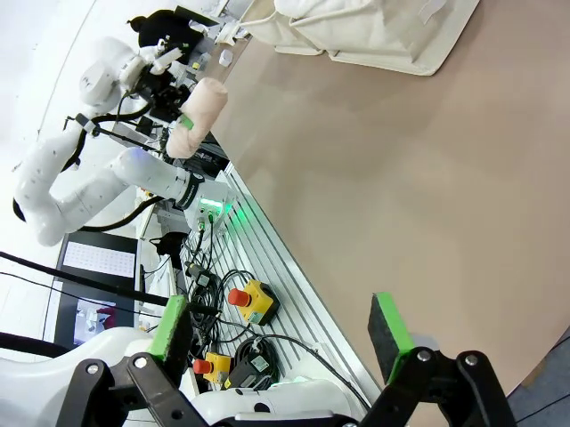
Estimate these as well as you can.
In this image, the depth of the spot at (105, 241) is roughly 125.2 cm.
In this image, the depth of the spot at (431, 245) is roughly 31.4 cm.
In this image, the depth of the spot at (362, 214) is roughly 40.6 cm.
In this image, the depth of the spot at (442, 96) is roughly 35.2 cm.
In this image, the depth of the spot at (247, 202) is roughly 97.1 cm.
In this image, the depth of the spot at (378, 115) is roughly 43.5 cm.
